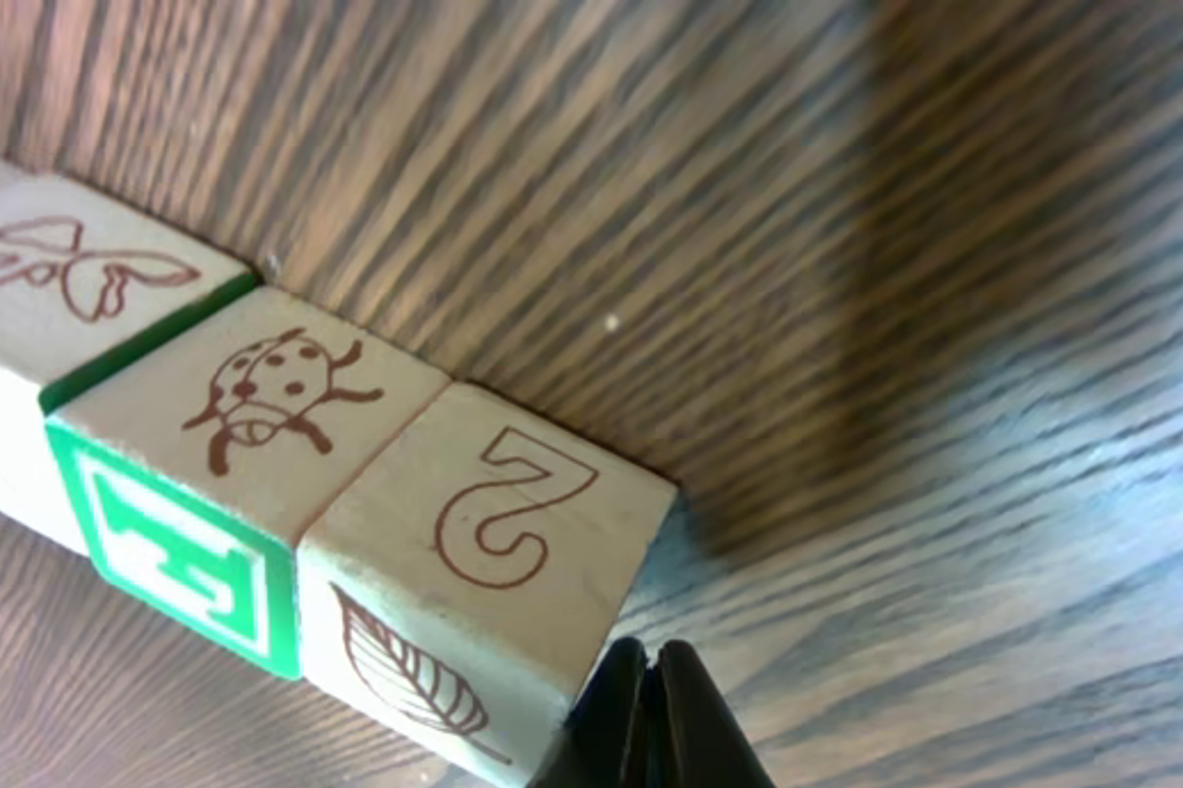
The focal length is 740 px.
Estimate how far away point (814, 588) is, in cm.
9.3
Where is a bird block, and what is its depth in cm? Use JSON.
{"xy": [69, 284], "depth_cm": 8.5}
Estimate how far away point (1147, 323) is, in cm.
6.2
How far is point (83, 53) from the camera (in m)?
0.084
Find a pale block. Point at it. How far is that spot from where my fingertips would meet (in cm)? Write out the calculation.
Where the fingertips would meet: at (647, 680), depth ≈ 9.5 cm
Pale block: at (469, 558), depth ≈ 7.6 cm
Ahead = object depth - fingertip depth = 7.6 - 9.5 = -1.9 cm
Right of the fingertips ≈ -1.8 cm
Down from the fingertips ≈ -1.9 cm
Total distance = sqrt(ahead^2 + right^2 + down^2) = sqrt((-1.9)^2 + (-1.8)^2 + (-1.9)^2) = 3.2 cm
